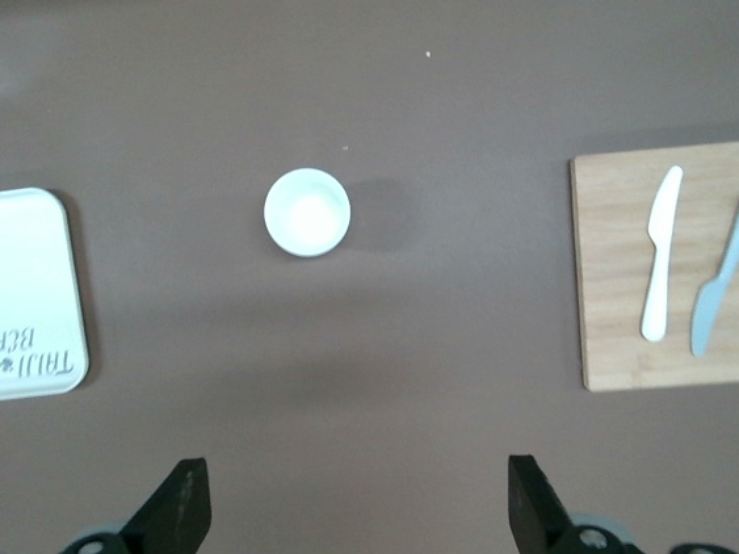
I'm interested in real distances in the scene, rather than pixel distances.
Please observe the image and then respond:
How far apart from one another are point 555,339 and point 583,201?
143 mm

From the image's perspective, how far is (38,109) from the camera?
555 millimetres

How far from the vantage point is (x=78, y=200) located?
0.556m

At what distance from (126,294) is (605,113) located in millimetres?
536

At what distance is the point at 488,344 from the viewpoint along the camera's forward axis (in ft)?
1.721

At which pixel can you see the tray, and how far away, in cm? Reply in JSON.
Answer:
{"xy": [21, 292], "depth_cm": 56.2}

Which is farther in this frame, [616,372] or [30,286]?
[30,286]

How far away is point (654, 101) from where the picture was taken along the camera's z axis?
0.497 m

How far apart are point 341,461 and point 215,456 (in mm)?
138

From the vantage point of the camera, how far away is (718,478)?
1.672 feet

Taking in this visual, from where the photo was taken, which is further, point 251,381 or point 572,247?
point 251,381

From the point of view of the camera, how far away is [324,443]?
0.546 m

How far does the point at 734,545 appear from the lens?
51.2 cm

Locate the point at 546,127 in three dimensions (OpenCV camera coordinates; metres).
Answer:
(0.180, -0.151, 0.508)

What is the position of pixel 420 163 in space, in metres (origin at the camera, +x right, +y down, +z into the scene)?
(0.053, -0.117, 0.522)

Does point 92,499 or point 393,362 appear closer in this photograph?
point 393,362

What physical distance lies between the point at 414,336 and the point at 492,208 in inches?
6.14

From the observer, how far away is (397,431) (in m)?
0.538
